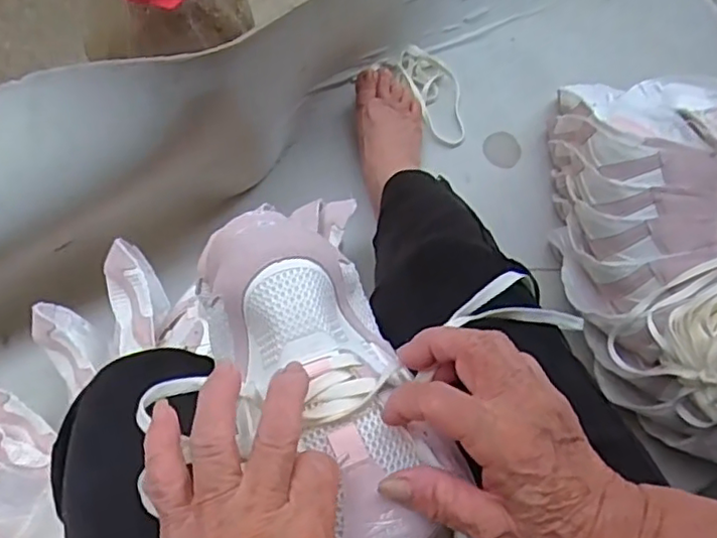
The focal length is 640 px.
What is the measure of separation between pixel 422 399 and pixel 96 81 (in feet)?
1.463

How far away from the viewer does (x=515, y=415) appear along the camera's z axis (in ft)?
0.927

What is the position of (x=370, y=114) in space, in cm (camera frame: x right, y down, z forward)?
(1.4, -18.8, 77.4)

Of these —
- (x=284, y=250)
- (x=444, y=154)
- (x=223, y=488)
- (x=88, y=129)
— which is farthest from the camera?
(x=444, y=154)

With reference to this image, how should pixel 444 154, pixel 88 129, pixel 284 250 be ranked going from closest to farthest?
pixel 284 250 → pixel 88 129 → pixel 444 154

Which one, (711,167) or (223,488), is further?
(711,167)

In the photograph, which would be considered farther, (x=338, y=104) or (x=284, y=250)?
(x=338, y=104)

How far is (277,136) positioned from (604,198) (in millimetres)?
384

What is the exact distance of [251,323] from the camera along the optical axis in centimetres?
35.6

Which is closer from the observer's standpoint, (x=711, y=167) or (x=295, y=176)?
(x=711, y=167)

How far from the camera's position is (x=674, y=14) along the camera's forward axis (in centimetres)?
89.3

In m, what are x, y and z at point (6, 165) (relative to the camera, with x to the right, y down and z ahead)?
(-0.328, -0.096, 0.595)

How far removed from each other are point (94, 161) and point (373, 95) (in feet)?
1.133

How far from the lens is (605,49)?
0.886 m

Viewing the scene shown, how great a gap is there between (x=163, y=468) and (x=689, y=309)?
1.624ft

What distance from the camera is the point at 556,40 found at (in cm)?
88.2

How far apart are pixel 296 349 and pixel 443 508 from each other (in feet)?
0.361

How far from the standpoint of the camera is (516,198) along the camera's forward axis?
80.5cm

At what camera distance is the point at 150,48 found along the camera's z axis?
0.556 metres

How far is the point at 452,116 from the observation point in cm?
83.3

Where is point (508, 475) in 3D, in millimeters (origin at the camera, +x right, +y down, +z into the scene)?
(64, 88, 272)

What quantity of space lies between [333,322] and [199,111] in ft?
1.114

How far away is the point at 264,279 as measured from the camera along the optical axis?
34.6 cm
